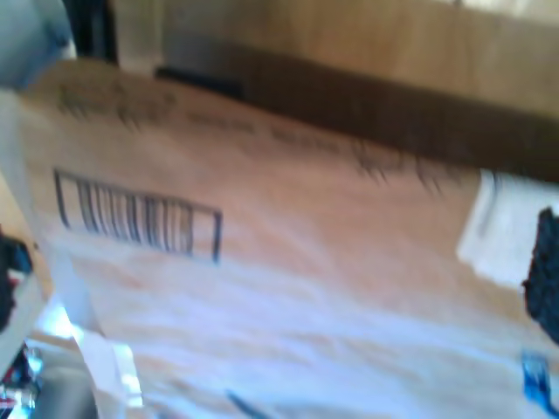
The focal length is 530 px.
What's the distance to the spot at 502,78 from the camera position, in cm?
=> 25.6cm
